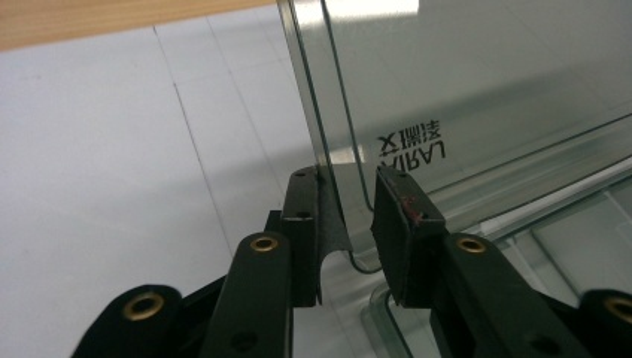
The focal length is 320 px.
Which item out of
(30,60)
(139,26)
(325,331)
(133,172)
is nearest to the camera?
(325,331)

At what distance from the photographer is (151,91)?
0.170 m

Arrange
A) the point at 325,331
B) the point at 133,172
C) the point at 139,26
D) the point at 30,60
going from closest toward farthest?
the point at 325,331 < the point at 133,172 < the point at 30,60 < the point at 139,26

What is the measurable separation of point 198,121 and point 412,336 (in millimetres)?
139

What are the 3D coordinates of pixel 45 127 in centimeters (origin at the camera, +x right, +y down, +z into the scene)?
(-13.0, -2.5, 15.4)

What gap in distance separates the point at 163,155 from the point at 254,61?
0.076 m

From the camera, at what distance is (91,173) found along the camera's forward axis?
0.145 meters

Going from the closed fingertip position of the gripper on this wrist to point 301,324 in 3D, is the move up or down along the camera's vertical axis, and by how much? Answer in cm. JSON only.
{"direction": "down", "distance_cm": 4.9}

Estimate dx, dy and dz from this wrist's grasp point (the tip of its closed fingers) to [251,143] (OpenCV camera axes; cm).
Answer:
(-4.2, -2.5, 4.8)

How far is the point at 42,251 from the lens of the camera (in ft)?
0.420

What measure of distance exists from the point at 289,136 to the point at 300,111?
1.8cm

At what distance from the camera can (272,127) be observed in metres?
0.168

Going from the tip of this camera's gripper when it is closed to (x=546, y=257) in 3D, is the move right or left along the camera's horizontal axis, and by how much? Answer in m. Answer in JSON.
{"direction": "right", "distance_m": 0.088}

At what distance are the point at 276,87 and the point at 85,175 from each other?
0.102 metres

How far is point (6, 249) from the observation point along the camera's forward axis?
0.416 ft

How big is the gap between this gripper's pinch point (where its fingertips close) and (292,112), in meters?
0.077

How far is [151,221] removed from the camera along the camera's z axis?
0.138 m

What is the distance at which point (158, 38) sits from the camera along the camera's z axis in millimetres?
189

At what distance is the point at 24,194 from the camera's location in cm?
13.8

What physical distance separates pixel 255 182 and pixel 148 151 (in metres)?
0.054

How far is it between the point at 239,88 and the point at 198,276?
10.1cm

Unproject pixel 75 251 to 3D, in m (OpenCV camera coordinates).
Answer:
(-0.097, 0.029, 0.129)

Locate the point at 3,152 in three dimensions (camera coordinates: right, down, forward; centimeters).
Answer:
(-14.1, -1.2, 14.6)

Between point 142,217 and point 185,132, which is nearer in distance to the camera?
point 142,217

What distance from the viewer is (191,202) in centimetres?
14.4

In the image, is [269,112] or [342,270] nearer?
[342,270]

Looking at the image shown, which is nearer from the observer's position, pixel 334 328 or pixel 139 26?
pixel 334 328
